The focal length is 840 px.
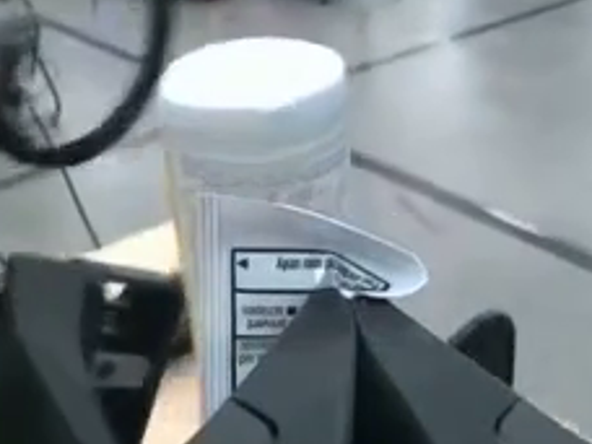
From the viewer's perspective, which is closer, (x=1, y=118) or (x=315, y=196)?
(x=1, y=118)

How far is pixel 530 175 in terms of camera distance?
2.768 m

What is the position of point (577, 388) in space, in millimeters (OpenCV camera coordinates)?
(608, 358, 1867)

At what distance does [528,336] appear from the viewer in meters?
2.035

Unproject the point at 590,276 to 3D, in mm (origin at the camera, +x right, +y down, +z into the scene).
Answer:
(765, 140, 2236)

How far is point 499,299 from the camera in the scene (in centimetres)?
217.1

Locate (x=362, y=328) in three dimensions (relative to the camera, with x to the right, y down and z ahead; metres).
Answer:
(0.007, 0.012, 0.096)

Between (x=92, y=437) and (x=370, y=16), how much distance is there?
14.570 ft

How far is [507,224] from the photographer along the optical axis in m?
2.492

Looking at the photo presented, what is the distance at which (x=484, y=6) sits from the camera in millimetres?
4436

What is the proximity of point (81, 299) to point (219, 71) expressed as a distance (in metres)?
0.286

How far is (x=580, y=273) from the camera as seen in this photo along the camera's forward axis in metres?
2.251

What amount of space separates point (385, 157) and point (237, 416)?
9.587 feet

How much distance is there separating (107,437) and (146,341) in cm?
8.3

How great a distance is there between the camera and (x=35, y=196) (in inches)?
116.45

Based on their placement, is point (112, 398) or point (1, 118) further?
point (112, 398)

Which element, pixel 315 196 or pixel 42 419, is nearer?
pixel 42 419

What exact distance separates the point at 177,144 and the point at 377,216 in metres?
2.163

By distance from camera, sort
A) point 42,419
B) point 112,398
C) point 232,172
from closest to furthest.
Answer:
1. point 42,419
2. point 112,398
3. point 232,172

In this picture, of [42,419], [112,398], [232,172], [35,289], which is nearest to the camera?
[42,419]

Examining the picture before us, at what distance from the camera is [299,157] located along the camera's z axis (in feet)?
1.484

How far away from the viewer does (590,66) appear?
356.9 cm

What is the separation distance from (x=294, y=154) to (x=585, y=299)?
185.7 centimetres
